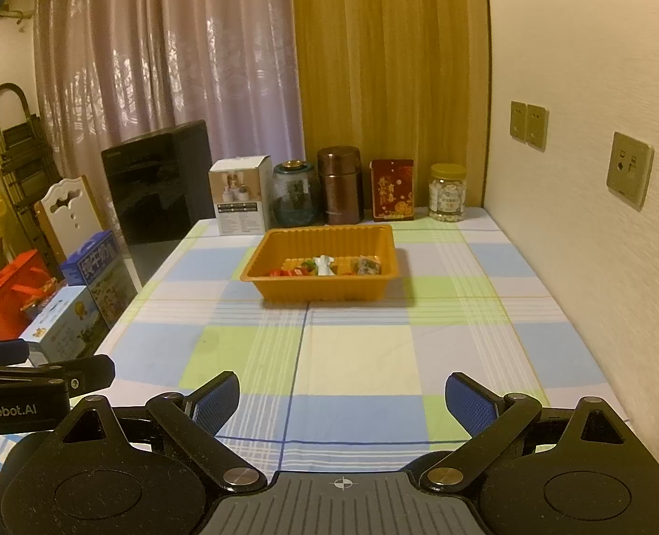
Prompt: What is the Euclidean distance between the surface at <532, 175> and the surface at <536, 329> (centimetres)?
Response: 34.4 centimetres.

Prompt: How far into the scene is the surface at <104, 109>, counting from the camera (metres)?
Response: 1.568 metres.

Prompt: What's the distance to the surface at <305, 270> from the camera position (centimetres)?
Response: 68.3 centimetres.

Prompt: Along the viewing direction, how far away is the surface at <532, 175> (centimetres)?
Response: 63.7 centimetres.

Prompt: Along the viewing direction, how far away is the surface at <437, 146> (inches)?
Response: 34.5 inches.

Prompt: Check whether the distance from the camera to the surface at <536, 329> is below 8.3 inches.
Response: No.

